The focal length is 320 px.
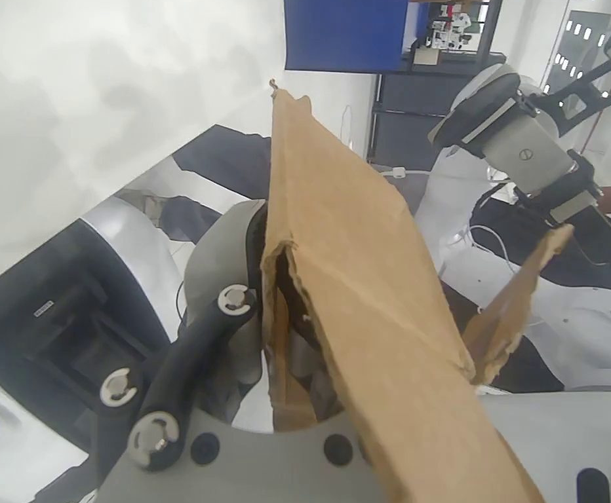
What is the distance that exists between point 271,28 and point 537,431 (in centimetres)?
62.7

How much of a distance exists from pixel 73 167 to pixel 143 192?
2.906ft

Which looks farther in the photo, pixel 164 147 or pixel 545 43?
pixel 545 43

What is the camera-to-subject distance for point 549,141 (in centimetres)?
21.6

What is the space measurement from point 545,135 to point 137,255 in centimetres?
73.4

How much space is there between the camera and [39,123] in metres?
0.21

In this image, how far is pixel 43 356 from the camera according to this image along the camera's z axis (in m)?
0.60

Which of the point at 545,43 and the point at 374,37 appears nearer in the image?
the point at 374,37

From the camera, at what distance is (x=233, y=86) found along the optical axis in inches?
16.79

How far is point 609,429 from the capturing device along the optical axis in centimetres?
29.9

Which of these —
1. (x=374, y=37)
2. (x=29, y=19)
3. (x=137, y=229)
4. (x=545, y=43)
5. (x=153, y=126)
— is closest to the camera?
(x=29, y=19)

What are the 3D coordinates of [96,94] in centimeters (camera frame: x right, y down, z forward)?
(-17.9, -13.4, 24.3)

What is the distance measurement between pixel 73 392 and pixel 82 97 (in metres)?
0.70

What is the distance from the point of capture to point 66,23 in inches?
8.01

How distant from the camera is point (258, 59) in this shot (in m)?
0.47

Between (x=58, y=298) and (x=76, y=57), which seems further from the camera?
(x=58, y=298)

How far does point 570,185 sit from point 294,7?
55.1 centimetres

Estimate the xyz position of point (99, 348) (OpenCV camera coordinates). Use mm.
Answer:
(-484, 230, 702)

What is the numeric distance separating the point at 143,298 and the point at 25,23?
649 mm

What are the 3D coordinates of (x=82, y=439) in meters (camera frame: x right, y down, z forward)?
(-0.508, 0.432, 0.675)

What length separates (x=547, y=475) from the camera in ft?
0.93

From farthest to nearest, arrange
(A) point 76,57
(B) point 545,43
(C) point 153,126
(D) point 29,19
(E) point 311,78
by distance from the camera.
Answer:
(B) point 545,43
(E) point 311,78
(C) point 153,126
(A) point 76,57
(D) point 29,19

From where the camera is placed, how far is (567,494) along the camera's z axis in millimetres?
268
